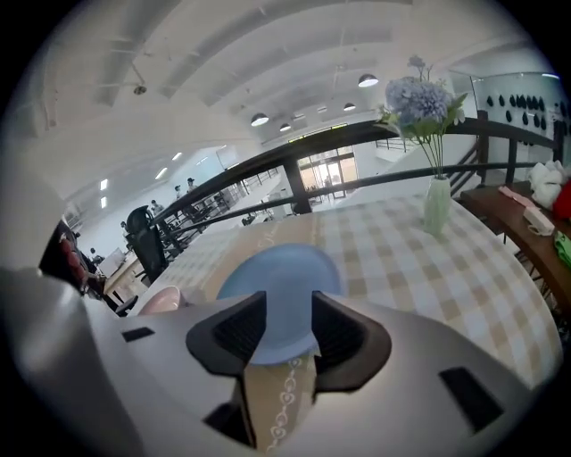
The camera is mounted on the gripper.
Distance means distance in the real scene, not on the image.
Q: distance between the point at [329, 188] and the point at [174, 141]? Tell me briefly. Estimated: 157.2 inches.
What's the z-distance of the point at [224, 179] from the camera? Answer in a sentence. It's about 24.6 inches away.
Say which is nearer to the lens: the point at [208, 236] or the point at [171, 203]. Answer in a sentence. The point at [208, 236] sits closer.
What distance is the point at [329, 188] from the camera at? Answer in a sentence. I'd say 22.2 inches.
